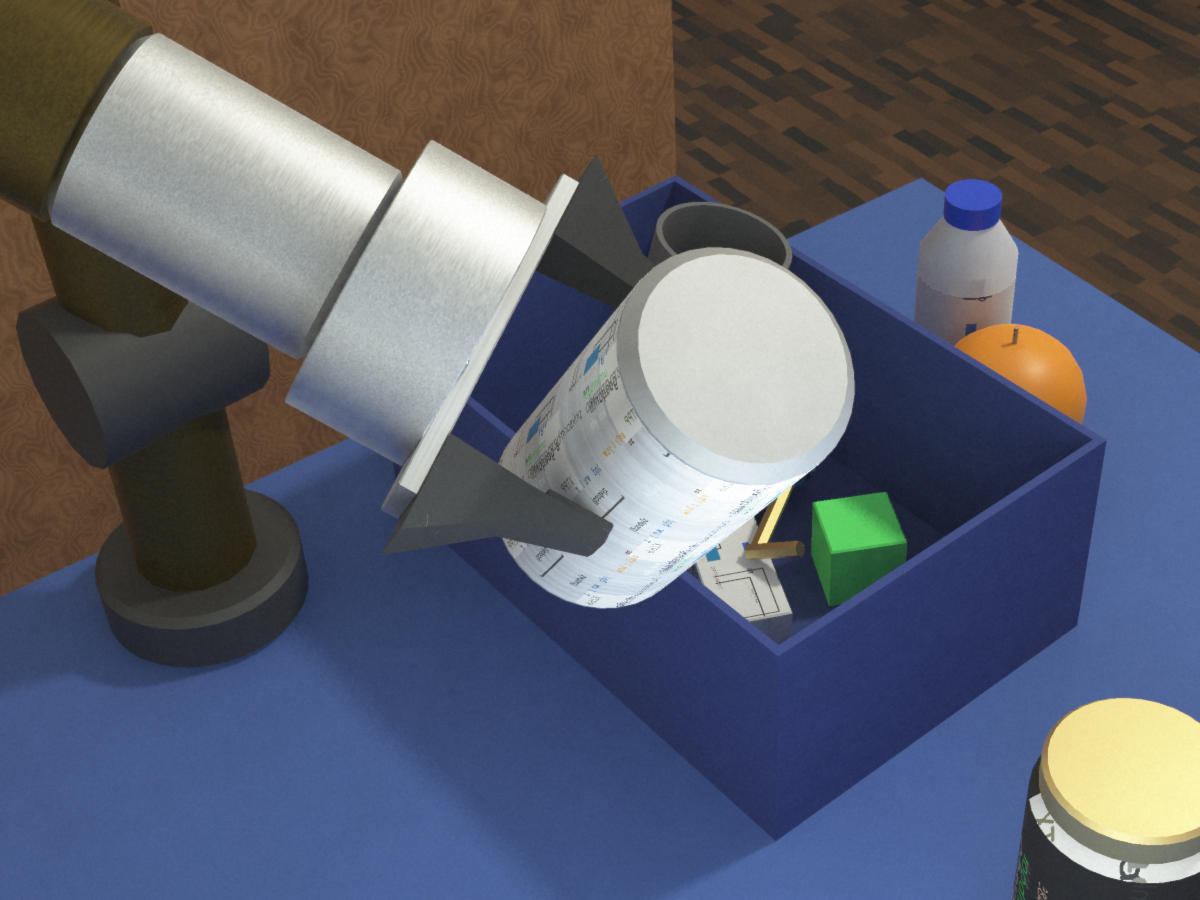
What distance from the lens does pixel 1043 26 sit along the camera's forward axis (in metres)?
2.875

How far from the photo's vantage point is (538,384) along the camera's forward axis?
1.049 metres

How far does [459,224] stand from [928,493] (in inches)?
20.91

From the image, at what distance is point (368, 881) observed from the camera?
0.843m

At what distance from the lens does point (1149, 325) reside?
111.4cm

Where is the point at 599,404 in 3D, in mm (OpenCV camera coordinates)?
(0, -12, 493)

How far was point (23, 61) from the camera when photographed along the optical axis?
0.486 m

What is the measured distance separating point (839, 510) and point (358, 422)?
1.564 feet

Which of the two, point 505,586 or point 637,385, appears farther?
point 505,586

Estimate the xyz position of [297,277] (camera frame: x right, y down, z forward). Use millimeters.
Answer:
(-79, -45, 499)

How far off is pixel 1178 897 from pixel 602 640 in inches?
11.98

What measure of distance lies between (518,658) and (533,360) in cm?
18.0

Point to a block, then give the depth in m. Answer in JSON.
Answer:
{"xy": [855, 543], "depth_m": 0.930}

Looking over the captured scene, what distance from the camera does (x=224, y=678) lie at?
3.083 ft

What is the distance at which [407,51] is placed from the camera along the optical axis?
132.1cm

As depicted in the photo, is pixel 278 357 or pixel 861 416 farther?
pixel 278 357

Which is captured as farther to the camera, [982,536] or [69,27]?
[982,536]

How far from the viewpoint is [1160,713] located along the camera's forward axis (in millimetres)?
715
